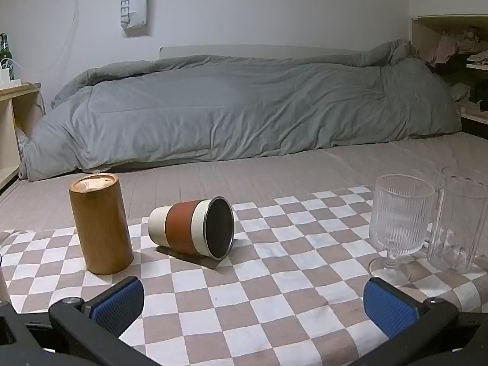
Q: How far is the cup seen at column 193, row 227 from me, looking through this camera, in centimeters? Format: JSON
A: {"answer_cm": 40.8}
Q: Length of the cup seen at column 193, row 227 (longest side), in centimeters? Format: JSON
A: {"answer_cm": 11.7}
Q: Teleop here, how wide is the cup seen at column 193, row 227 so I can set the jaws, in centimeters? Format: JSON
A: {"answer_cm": 7.2}
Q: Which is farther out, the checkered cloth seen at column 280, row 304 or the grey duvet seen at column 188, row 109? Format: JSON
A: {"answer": "grey duvet"}
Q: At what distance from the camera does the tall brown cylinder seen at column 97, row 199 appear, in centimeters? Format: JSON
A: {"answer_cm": 37.0}
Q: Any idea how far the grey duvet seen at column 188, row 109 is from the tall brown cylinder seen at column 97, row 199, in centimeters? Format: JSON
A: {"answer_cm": 80.3}
